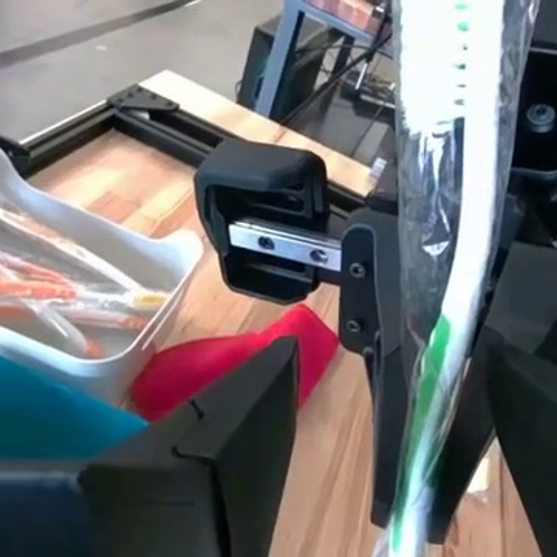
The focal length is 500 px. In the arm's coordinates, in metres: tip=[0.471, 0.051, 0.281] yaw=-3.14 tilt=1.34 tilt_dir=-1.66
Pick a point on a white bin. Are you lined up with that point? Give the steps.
White bin: pixel (158, 262)
Where the gripper would land, going straight down: (366, 419)
Offset right in the picture ≈ -0.101 m
Offset up in the picture ≈ 0.245 m
Picture right, in the arm's axes = (cos(yaw), sin(yaw)) = (cos(-3.14), sin(-3.14)) = (-1.000, -0.002)
Picture up, in the arm's axes = (-sin(yaw), cos(yaw)) = (0.002, -1.000)
Move = offset right × picture right + offset up × picture up = -0.101 × (-1.000, -0.002) + 0.245 × (0.002, -1.000) = (0.101, -0.245) m
Target = tip + move = (0.471, 0.051) + (0.101, -0.245) = (0.572, -0.194) m
Distance to move = √(0.101² + (-0.245)²) = 0.265 m
Lined up (within 0.02 m)? 0.265 ≥ 0.02, so no
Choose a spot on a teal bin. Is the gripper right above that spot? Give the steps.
Teal bin: pixel (42, 420)
Where the gripper would land, going straight down: (366, 419)
Offset right in the picture ≈ -0.122 m
Offset up in the picture ≈ 0.115 m
Picture right, in the arm's axes = (cos(yaw), sin(yaw)) = (cos(-3.14), sin(-3.14)) = (-1.000, -0.002)
Picture up, in the arm's axes = (-sin(yaw), cos(yaw)) = (0.002, -1.000)
Move = offset right × picture right + offset up × picture up = -0.122 × (-1.000, -0.002) + 0.115 × (0.002, -1.000) = (0.122, -0.115) m
Target = tip + move = (0.471, 0.051) + (0.122, -0.115) = (0.593, -0.064) m
Distance to move = √(0.122² + (-0.115)²) = 0.168 m
Lined up (within 0.02 m)? 0.168 ≥ 0.02, so no
